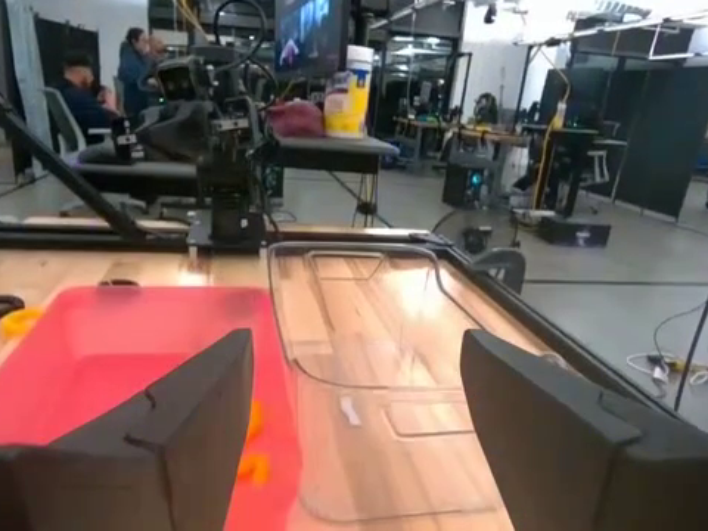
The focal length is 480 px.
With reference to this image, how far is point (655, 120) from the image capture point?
4.846 meters

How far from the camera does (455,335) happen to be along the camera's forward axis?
0.561 meters

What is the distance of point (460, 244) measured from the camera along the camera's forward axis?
289.8 cm

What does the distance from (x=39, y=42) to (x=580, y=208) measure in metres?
4.873

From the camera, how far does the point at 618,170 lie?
515.3cm

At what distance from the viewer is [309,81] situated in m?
1.173

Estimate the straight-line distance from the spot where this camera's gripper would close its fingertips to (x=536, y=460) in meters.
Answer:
0.043

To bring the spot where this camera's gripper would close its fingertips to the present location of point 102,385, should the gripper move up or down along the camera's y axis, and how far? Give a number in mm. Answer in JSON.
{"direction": "down", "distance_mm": 84}

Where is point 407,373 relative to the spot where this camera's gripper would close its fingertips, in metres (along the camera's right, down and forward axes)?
(0.050, 0.087, 0.361)

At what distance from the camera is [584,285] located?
10.590ft

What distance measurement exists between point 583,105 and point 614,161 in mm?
1140

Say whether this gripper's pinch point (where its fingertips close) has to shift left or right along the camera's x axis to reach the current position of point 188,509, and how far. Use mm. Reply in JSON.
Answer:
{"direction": "left", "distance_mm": 24}

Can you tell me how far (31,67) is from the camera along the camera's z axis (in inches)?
129.34

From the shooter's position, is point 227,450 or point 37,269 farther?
point 37,269

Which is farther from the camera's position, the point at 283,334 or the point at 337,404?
the point at 283,334

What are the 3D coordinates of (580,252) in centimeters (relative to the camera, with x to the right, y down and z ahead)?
(180.5, -10.0, 396.3)

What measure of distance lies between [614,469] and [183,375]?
6.3 centimetres

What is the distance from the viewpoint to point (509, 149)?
15.520 ft

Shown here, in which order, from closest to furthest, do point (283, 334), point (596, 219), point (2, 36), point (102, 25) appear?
point (283, 334)
point (2, 36)
point (102, 25)
point (596, 219)

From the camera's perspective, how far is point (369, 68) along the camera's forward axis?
1.135 m

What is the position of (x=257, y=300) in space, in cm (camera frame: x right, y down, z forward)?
(-9.2, 3.3, 44.7)

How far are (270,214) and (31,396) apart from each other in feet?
1.670

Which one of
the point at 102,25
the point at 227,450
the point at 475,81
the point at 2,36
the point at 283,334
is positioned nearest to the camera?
the point at 227,450

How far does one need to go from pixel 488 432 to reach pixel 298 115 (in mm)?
1073

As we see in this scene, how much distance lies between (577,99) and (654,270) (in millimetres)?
2022

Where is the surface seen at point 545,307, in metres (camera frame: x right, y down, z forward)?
(1.084, 0.241, 2.811)

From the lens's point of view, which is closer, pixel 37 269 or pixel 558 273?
pixel 37 269
